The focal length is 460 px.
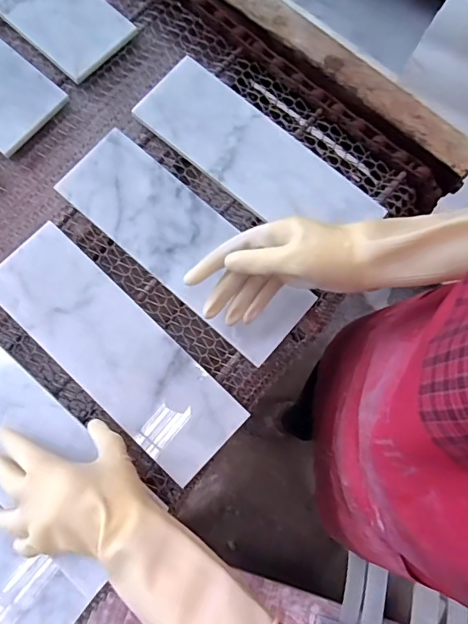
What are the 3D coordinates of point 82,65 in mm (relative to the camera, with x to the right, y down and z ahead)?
(-189, -306, 559)

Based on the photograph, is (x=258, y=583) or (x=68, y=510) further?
(x=258, y=583)

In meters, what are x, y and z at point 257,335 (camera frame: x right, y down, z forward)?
(0.024, 0.026, 0.508)

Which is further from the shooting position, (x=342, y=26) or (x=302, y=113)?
(x=342, y=26)

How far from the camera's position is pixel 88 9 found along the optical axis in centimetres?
58.0

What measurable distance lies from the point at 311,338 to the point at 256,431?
28.54 inches

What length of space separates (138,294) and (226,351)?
4.77 inches

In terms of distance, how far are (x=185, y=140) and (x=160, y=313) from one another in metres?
0.215

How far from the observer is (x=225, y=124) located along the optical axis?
22.19 inches

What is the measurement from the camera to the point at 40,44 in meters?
0.562

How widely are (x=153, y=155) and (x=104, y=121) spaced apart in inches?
2.88

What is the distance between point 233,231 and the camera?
532mm

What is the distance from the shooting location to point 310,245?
0.392 m

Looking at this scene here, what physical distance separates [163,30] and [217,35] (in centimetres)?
7.2

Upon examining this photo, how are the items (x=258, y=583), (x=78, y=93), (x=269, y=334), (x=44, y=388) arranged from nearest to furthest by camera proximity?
(x=44, y=388) < (x=269, y=334) < (x=78, y=93) < (x=258, y=583)

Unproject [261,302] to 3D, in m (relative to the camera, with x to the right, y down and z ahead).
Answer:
(0.026, -0.010, 0.460)

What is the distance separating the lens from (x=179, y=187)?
53.5 cm

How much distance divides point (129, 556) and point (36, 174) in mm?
437

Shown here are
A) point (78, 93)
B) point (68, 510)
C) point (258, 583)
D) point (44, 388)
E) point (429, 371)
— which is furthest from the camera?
point (258, 583)

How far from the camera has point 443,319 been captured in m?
0.293

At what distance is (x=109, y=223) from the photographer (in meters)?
0.520

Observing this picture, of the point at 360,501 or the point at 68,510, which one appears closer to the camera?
the point at 68,510

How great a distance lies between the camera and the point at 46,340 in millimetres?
482
